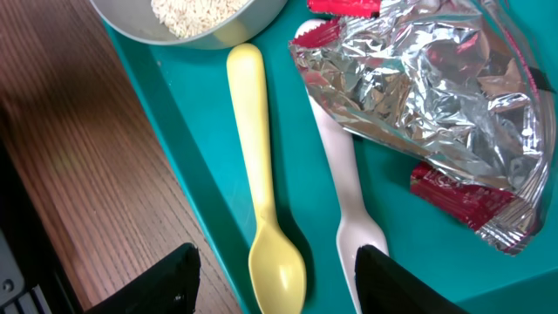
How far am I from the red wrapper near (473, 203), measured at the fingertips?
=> 8.1 cm.
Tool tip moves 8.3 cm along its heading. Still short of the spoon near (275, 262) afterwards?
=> No.
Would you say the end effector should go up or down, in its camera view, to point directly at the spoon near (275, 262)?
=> Down.
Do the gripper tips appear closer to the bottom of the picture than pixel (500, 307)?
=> No.
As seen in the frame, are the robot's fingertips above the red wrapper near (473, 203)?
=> No.
